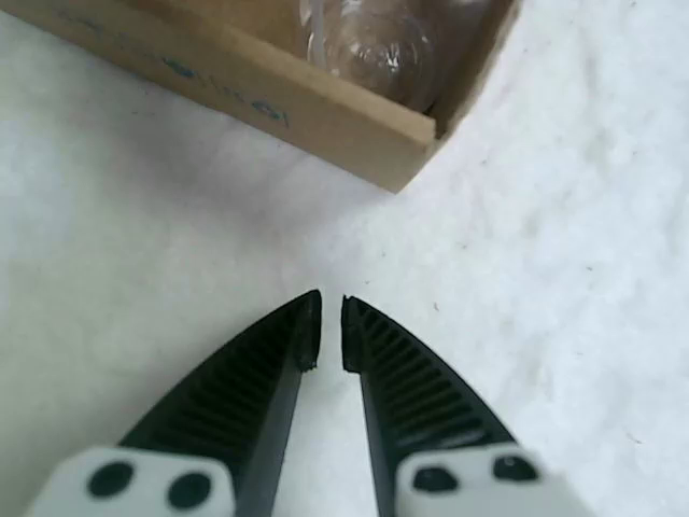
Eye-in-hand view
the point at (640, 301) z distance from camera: 13.8 centimetres
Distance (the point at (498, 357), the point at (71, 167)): 13.4 centimetres
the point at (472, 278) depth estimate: 13.9 centimetres
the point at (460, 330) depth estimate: 13.7 centimetres
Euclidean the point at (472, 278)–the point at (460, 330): 1.5 centimetres
